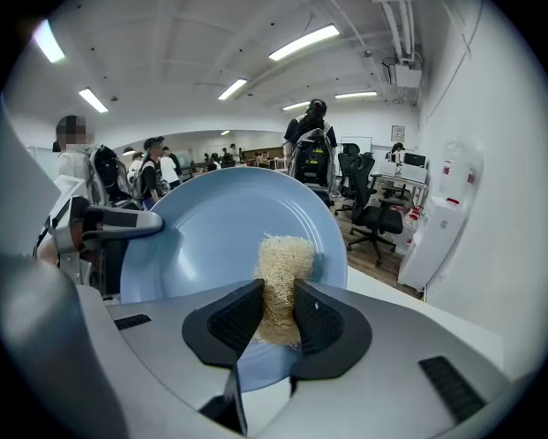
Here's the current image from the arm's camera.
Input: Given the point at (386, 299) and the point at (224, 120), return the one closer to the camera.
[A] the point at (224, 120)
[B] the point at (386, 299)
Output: [B] the point at (386, 299)
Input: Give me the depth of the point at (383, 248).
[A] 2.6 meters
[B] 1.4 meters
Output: [B] 1.4 meters
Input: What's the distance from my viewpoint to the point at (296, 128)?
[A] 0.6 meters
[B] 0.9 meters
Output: [B] 0.9 meters
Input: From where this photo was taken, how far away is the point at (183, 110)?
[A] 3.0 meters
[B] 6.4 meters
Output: [A] 3.0 meters
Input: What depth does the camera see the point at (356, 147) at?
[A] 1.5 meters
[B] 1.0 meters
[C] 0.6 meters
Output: [A] 1.5 meters
